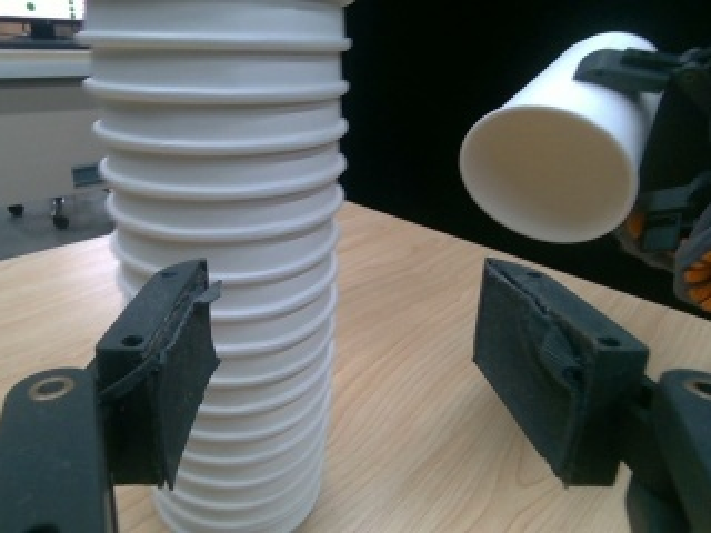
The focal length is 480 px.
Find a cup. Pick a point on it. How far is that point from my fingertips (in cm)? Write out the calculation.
Where the fingertips would meet: pixel (334, 298), depth ≈ 11.4 cm
Cup: pixel (554, 149), depth ≈ 24.7 cm
Forward = object depth − fingertip depth = 24.7 − 11.4 = 13.3 cm
Right of the fingertips ≈ 12.5 cm
Down from the fingertips ≈ -6.8 cm
Total distance = √(forward² + right² + down²) = √(13.3² + 12.5² + (-6.8)²) = 19.5 cm
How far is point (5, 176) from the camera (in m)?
1.372
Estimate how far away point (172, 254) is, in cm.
15.6
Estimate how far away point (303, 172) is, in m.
0.154
